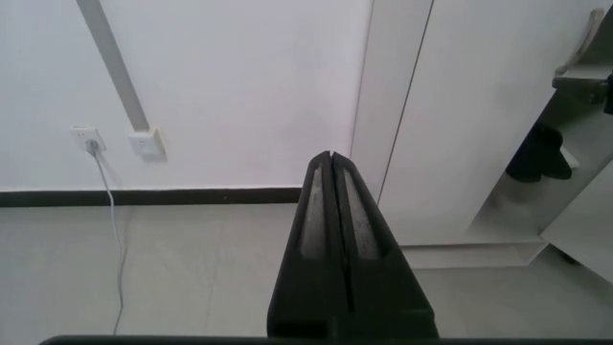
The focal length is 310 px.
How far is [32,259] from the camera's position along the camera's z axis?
813 millimetres

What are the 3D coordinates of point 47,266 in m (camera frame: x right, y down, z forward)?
(-0.663, 0.232, 0.800)

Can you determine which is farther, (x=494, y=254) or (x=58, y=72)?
(x=494, y=254)

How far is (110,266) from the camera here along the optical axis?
31.64 inches

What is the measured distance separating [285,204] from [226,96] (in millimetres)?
376

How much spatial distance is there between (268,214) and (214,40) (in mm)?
489

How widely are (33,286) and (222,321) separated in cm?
48.8

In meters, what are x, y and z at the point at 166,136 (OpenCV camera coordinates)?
(-0.339, -0.098, 0.763)

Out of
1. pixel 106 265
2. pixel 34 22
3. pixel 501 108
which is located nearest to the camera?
pixel 501 108

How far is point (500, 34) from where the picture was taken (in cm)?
37.3

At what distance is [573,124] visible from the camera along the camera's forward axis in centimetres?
65.6

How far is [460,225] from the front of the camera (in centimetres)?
66.9

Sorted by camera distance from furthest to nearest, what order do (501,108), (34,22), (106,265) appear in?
(106,265), (34,22), (501,108)

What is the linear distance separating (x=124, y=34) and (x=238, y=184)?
0.447 m

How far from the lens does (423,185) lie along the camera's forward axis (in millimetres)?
560

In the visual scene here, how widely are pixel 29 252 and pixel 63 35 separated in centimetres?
58.9

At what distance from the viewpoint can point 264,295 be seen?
74.6 cm

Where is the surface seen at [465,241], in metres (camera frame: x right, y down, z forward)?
(0.374, 0.152, 0.725)

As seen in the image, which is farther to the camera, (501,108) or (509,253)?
(509,253)

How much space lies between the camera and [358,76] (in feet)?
2.210

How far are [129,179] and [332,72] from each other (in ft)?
2.037

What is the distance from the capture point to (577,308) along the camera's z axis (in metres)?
0.756
